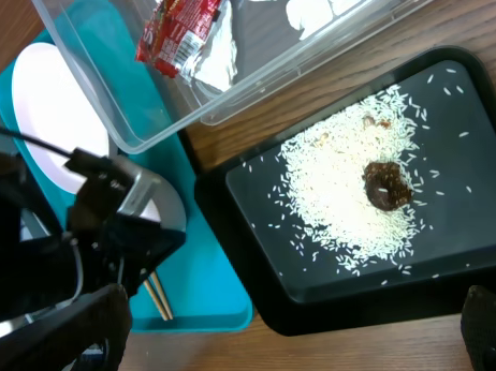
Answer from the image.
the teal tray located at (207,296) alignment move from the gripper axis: left 11.4 cm and down 25.7 cm
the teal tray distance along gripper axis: 27.2 cm
